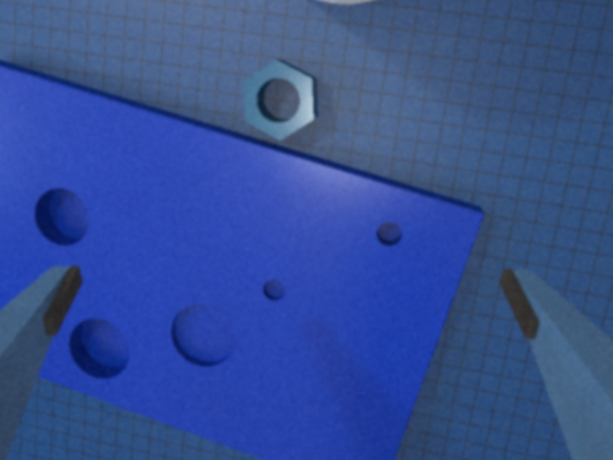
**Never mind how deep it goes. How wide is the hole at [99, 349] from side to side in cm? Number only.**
3

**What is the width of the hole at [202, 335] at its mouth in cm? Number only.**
3

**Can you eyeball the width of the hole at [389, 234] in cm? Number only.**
1

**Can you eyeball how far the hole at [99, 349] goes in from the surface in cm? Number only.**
1

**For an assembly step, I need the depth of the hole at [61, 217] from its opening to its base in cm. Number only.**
1

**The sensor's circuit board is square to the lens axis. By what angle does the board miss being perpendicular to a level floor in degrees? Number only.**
72

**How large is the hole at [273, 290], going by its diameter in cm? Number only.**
1

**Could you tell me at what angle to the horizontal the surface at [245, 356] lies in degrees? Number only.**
0

